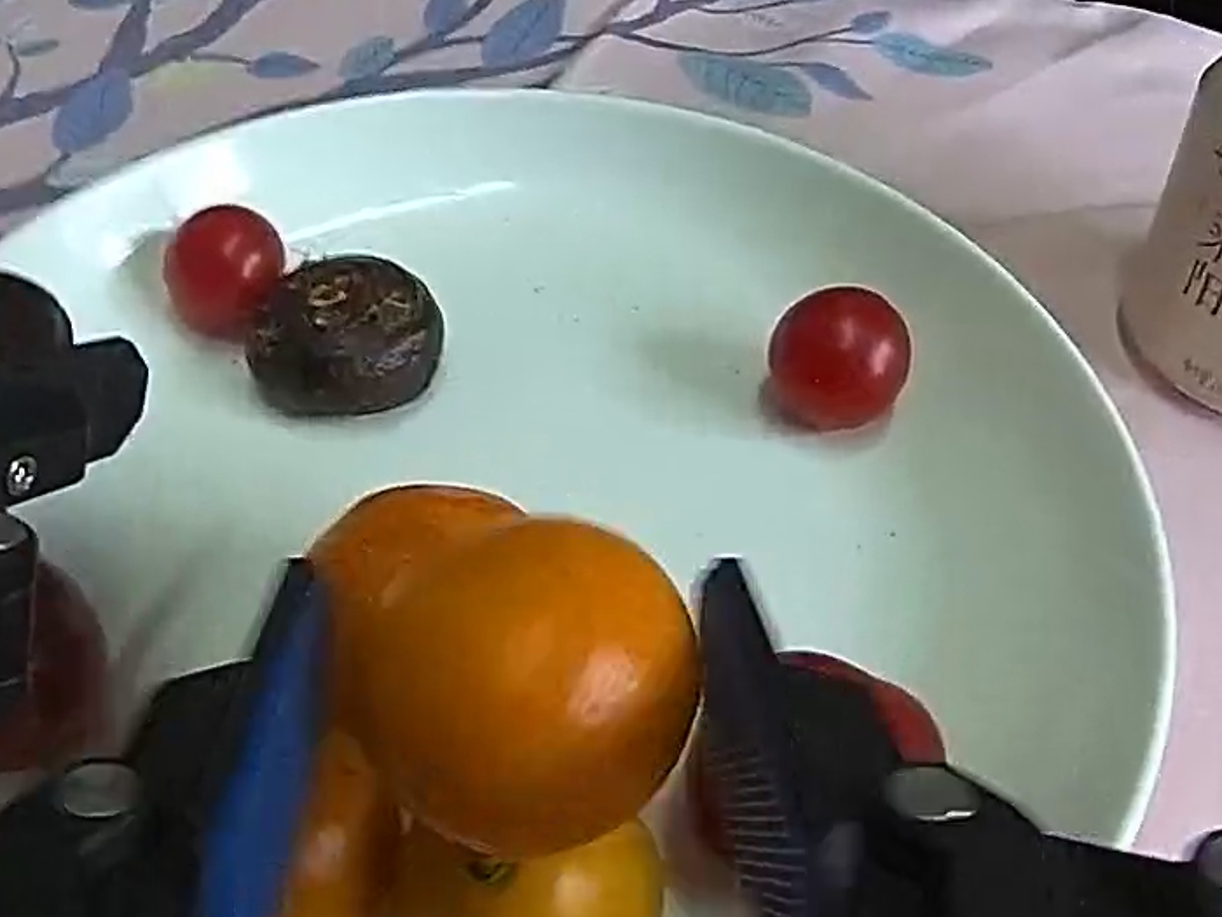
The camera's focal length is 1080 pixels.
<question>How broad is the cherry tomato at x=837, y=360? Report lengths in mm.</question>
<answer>Approximately 30 mm.</answer>
